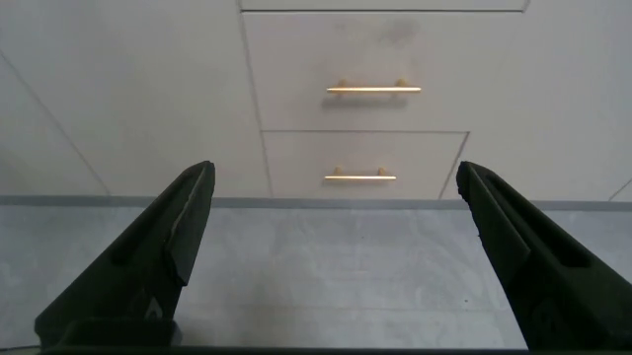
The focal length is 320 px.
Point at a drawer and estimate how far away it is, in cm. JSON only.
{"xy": [416, 156], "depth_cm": 66.0}
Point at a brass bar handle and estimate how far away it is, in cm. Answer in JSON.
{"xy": [402, 88], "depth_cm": 52.7}
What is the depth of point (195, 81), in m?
0.541
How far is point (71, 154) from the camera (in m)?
0.670
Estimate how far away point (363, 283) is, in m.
0.744
